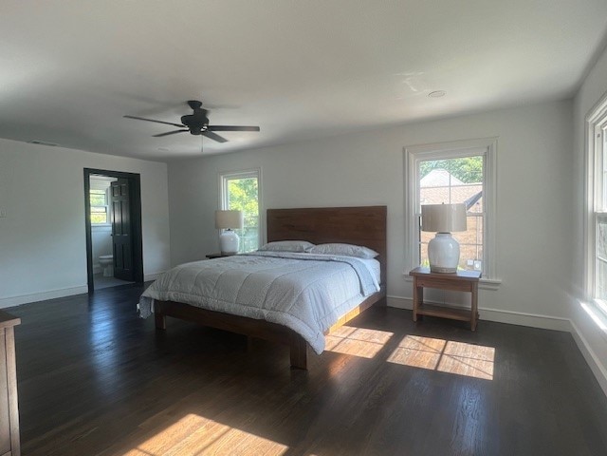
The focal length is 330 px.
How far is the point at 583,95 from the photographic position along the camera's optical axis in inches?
112

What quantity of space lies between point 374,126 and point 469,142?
112cm

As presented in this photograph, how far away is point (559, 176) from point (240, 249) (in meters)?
4.62

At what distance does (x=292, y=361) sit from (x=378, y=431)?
0.94 meters

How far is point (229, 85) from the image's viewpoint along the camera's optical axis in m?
2.88

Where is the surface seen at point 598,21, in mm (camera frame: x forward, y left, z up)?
(1973, -1740, 1215)

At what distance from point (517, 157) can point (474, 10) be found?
7.21 ft

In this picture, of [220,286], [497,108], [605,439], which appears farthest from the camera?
[497,108]

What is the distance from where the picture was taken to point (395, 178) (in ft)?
14.0

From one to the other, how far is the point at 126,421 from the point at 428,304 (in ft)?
10.8

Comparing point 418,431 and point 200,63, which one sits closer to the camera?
point 418,431

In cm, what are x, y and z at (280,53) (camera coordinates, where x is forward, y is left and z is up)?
(233, 16, 121)

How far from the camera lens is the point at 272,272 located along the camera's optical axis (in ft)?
10.0

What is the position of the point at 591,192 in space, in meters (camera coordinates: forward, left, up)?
(2.75, -2.36, 0.29)

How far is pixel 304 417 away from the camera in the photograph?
197cm

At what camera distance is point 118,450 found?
1705 mm

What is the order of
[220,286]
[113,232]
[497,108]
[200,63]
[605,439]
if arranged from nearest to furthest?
[605,439] < [200,63] < [220,286] < [497,108] < [113,232]

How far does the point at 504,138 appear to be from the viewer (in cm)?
362

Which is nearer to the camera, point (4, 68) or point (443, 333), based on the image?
point (4, 68)

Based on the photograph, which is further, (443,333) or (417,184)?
(417,184)

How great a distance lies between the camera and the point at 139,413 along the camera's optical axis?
203cm

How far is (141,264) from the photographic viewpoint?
20.7 feet

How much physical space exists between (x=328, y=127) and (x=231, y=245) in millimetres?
2460
